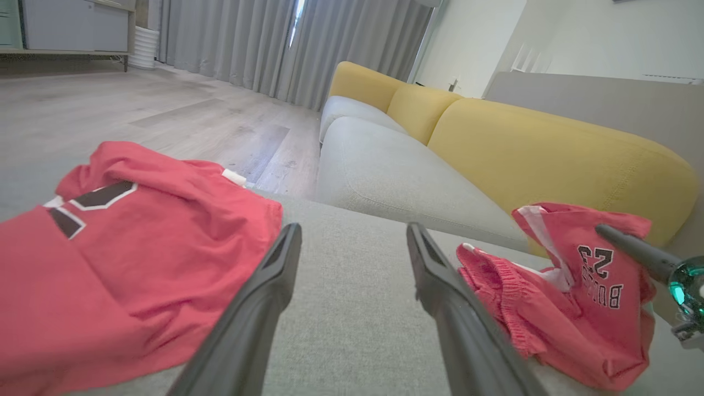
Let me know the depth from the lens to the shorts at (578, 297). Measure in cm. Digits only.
28.0

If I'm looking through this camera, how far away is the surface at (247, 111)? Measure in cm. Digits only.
234.1

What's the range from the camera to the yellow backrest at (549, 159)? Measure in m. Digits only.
0.794

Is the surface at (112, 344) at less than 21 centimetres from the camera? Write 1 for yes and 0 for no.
1

